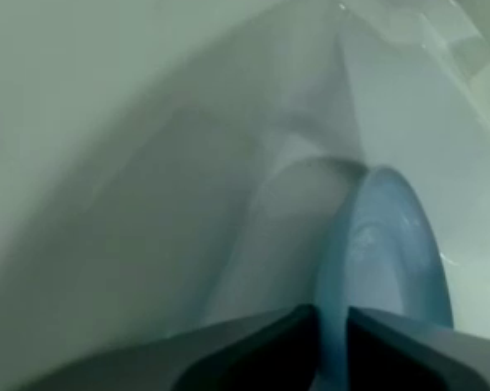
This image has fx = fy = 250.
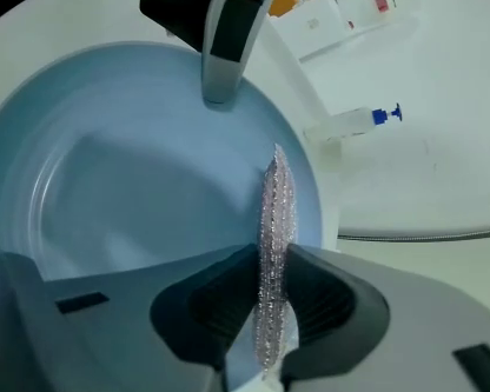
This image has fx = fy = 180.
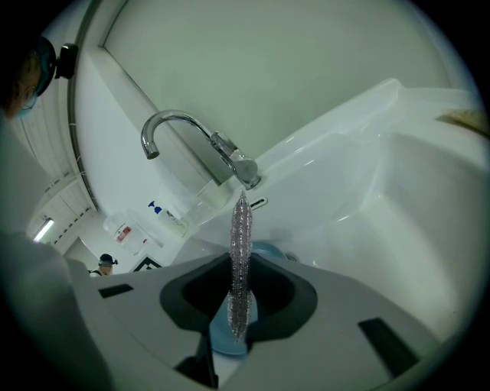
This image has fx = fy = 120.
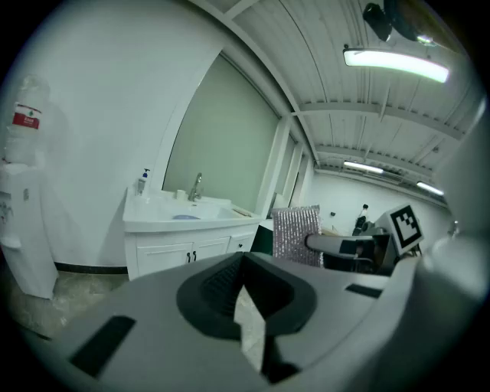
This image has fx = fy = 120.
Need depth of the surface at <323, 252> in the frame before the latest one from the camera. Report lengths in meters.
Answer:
roughly 0.177 m
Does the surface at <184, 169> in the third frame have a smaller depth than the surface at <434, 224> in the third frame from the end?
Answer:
no
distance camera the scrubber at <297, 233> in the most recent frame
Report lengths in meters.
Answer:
roughly 0.184 m
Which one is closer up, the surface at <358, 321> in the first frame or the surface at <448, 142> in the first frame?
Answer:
the surface at <358, 321> in the first frame
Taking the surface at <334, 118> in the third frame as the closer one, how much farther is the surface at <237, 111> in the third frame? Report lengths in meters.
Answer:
roughly 0.176 m
